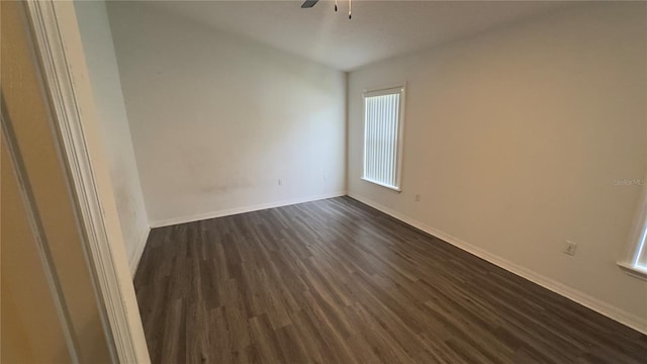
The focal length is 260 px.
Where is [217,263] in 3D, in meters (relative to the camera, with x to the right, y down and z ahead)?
(-1.13, 0.87, 2.77)

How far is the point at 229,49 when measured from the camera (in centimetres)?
374

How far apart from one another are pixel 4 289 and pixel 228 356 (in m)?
1.57

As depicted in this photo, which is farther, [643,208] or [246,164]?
[246,164]

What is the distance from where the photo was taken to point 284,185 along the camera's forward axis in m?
4.58

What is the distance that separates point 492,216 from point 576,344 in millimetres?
1219

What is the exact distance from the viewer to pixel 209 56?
3.64 meters

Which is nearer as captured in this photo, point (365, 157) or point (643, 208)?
point (643, 208)

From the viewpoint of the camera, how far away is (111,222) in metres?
0.60

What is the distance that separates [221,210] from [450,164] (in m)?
3.39

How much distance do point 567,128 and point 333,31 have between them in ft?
8.13

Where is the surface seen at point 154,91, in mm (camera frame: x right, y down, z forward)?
(-2213, -1183, 3387)

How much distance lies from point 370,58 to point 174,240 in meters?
3.67

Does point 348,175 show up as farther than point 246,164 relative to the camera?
Yes

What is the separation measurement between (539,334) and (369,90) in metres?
3.56

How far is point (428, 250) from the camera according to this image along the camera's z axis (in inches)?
118

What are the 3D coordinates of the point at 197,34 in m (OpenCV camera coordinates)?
(-1.71, -2.00, 3.53)

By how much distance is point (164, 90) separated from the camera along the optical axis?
11.3ft

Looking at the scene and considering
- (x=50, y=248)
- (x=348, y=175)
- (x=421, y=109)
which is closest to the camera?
(x=50, y=248)

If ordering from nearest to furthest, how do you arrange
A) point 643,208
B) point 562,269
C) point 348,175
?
point 643,208, point 562,269, point 348,175

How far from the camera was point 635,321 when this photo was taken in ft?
6.16

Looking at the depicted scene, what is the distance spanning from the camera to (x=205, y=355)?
5.56ft

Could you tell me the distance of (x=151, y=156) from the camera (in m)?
3.53
